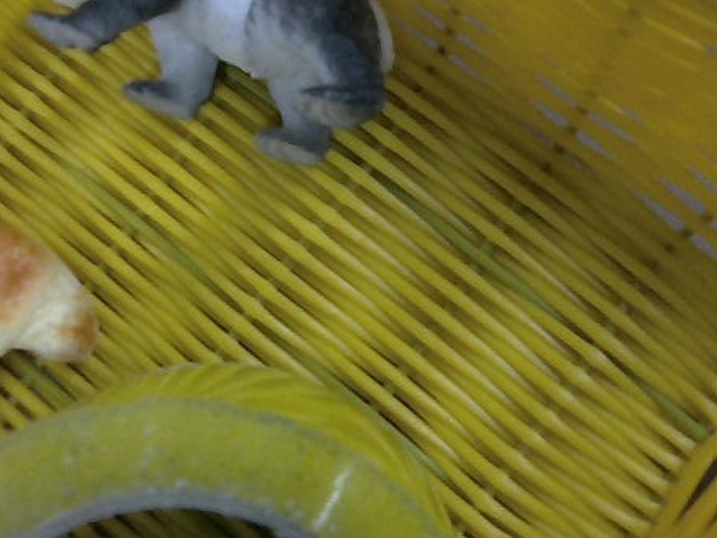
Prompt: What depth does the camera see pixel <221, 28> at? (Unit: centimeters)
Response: 15.3 centimeters

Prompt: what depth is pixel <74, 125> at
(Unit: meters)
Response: 0.183 meters

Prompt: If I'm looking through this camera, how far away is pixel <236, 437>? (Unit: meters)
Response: 0.108 meters

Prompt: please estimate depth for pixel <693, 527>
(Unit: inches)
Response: 6.1 inches

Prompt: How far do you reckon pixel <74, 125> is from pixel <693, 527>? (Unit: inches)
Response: 6.7 inches

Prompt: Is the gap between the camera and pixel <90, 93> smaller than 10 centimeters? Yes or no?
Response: No

